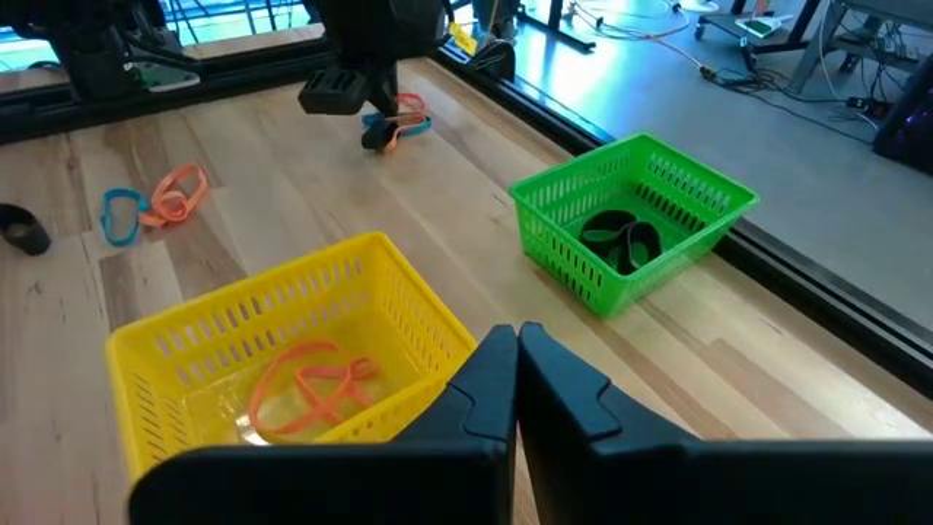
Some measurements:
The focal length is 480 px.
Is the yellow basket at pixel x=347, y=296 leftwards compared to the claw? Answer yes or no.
Yes.

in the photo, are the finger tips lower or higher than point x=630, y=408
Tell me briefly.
The finger tips are higher in the photo.

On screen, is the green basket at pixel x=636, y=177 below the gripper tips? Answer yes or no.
No.

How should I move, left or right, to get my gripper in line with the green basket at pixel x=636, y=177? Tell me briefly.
Right!

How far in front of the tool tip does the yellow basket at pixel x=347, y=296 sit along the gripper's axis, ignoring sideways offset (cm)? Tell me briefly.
Around 18.0 cm to go.

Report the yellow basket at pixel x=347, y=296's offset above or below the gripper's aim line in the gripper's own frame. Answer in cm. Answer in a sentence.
It's 7.1 cm down.

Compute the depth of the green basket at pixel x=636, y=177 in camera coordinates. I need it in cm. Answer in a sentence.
It's about 41.2 cm away.

